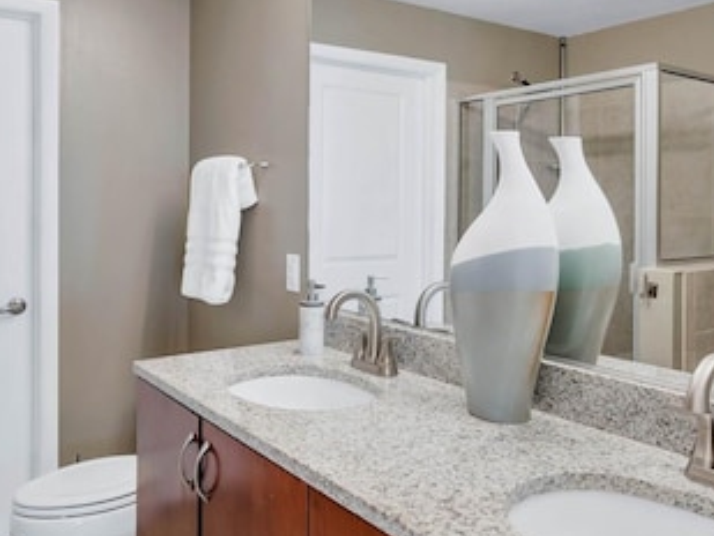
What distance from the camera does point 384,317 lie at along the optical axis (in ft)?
6.29

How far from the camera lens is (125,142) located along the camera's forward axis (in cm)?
267

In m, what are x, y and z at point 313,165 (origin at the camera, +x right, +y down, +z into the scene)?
(-0.13, -0.32, 2.11)

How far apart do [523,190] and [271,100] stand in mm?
1157

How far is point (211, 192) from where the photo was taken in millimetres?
2420

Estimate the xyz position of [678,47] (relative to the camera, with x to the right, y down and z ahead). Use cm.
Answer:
(57, -39, 122)

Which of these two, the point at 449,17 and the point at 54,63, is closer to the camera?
the point at 449,17

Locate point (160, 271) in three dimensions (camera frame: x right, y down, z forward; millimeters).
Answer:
(-784, 4, 2806)

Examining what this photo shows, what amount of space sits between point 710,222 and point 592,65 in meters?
0.38

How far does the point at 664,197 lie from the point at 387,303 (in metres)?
0.83

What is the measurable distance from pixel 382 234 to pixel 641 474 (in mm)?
959

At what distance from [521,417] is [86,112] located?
1977 mm

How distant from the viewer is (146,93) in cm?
270

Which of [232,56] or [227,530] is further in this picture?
[232,56]

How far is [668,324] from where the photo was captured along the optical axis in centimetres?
130

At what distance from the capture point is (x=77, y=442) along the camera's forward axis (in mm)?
2700

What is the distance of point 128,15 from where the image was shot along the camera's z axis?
2.62 m

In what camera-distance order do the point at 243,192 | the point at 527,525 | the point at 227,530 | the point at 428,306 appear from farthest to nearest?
the point at 243,192 > the point at 428,306 > the point at 227,530 > the point at 527,525

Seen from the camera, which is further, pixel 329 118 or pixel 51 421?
pixel 51 421

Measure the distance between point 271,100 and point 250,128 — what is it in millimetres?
164

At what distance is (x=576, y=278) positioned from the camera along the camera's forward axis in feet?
4.65

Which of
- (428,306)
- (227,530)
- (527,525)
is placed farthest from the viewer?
(428,306)

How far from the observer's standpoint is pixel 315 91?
2.08 m
